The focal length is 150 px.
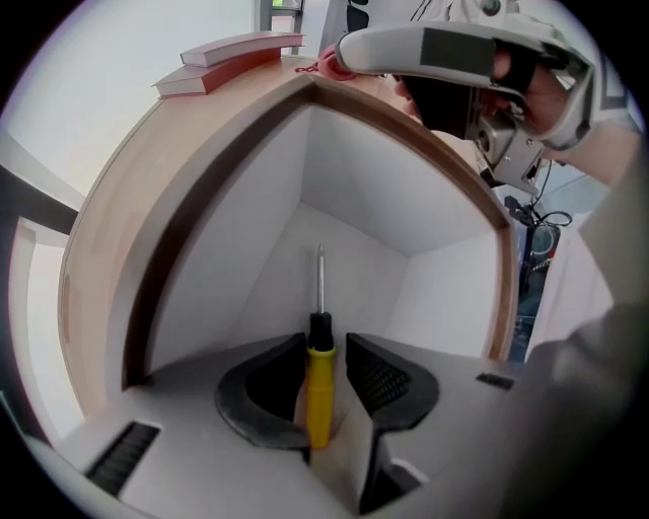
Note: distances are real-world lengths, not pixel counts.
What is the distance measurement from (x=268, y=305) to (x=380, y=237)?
105 millimetres

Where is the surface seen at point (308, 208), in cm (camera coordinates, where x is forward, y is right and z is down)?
(12.3, -1.3, -4.3)

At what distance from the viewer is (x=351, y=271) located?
0.12m

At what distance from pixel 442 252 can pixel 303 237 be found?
0.348 ft

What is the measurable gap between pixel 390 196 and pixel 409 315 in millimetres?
87

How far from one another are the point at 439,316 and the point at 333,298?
0.245ft

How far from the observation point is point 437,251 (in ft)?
0.33

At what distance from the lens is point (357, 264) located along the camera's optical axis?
12.4 centimetres

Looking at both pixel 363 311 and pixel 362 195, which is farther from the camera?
pixel 363 311

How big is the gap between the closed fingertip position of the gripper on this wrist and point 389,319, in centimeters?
5.0

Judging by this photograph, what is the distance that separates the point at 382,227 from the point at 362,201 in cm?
2.9

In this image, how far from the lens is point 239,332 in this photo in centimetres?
9.9

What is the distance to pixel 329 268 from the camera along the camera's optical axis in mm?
119

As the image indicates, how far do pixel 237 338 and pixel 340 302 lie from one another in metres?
0.08

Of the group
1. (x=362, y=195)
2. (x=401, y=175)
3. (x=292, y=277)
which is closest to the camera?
(x=401, y=175)

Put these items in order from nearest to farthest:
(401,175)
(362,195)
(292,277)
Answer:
(401,175), (362,195), (292,277)

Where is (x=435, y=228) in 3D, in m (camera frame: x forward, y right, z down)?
(0.085, 0.071, -0.020)

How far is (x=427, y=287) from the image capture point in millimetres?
99

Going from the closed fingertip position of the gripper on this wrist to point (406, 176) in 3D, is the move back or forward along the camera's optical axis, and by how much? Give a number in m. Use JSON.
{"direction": "back", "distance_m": 0.046}

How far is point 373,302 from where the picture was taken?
121 mm

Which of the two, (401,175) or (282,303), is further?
(282,303)

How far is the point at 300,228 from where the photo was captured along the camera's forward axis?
120 mm

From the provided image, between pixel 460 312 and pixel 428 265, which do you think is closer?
pixel 460 312

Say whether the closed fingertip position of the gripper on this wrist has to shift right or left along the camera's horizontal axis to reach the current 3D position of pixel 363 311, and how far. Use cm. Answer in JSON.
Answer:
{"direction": "right", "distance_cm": 2.4}

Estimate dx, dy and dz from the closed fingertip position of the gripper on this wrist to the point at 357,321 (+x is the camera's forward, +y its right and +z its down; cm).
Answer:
(0.6, 1.9, -0.3)

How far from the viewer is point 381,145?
5.4cm

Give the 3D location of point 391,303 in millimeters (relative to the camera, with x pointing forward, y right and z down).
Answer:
(124, 59, 38)
